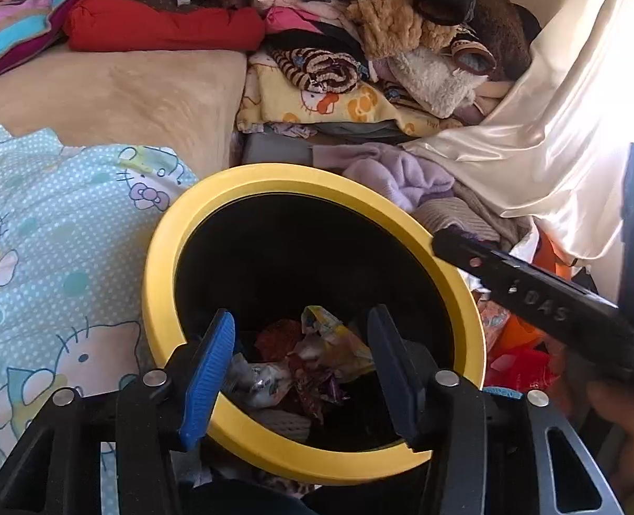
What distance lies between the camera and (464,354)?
242 millimetres

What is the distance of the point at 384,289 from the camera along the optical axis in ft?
1.130

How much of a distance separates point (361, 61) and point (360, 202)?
24.26 inches

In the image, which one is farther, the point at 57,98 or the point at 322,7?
the point at 322,7

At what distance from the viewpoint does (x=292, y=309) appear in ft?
1.376

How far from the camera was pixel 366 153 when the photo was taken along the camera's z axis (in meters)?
0.748

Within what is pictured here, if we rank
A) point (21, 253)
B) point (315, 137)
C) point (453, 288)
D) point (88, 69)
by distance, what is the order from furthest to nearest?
point (315, 137), point (88, 69), point (453, 288), point (21, 253)

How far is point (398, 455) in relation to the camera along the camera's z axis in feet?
0.512

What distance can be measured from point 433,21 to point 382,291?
2.310ft

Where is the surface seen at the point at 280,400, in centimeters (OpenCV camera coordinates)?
(-4.0, 16.3, 34.0)

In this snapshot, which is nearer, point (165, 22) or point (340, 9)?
point (165, 22)

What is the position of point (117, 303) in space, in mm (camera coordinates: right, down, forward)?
(-139, 34, 194)

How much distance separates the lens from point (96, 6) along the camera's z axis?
0.422 metres

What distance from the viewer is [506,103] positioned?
0.731m

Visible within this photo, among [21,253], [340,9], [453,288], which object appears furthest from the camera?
[340,9]

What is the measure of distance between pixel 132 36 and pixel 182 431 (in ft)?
2.593

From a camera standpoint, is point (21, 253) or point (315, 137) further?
point (315, 137)

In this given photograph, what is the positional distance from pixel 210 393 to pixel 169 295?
9.9cm

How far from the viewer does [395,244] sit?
32.9 centimetres

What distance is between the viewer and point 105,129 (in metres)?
0.315

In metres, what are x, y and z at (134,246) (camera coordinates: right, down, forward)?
(-0.147, -0.007, 0.230)

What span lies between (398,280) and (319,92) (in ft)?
2.021

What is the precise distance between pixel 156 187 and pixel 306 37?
25.64 inches
